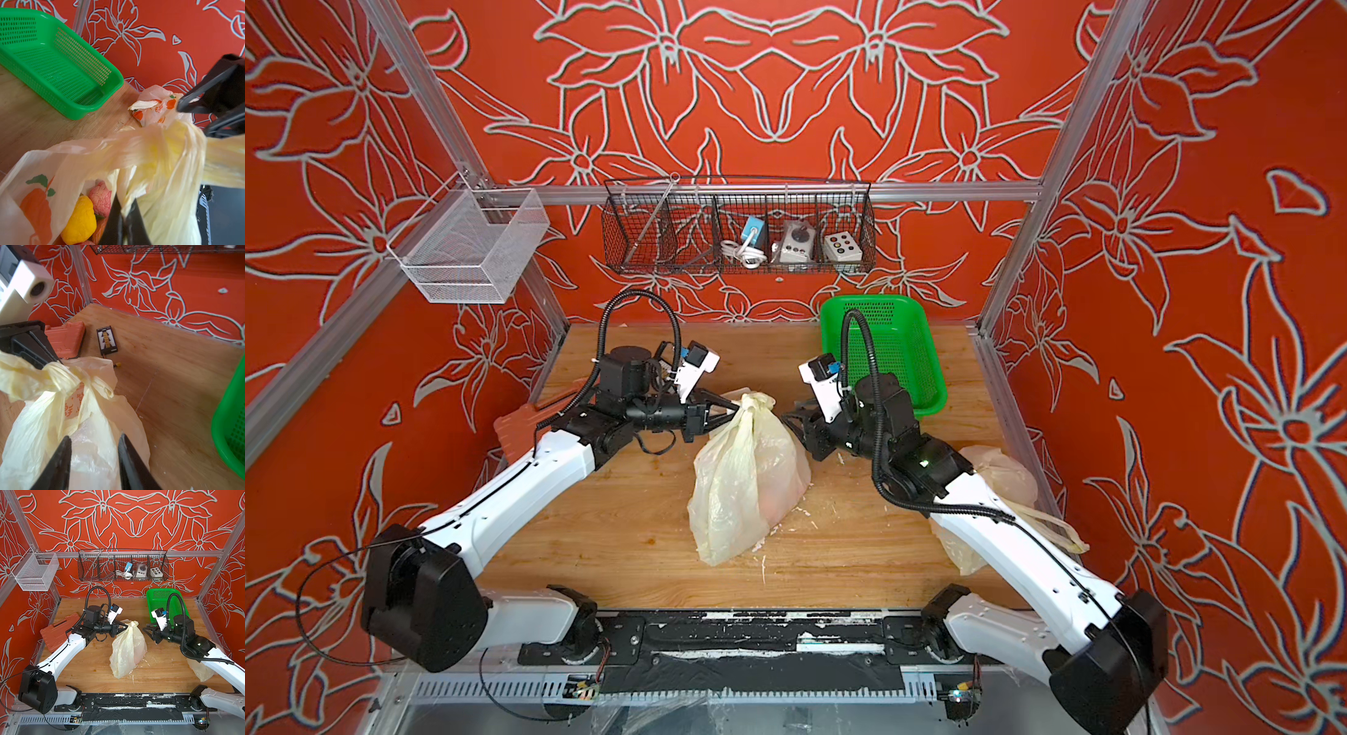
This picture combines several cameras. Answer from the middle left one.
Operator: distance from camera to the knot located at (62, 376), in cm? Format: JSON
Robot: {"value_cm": 12.2}
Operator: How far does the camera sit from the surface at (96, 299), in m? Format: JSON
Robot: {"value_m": 0.805}
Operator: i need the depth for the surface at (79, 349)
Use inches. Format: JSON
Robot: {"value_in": 21.8}
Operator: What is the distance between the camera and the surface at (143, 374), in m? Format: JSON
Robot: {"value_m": 0.471}
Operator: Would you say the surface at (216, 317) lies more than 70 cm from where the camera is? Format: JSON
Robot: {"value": false}
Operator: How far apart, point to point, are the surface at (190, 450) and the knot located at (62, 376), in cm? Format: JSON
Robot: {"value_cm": 34.0}
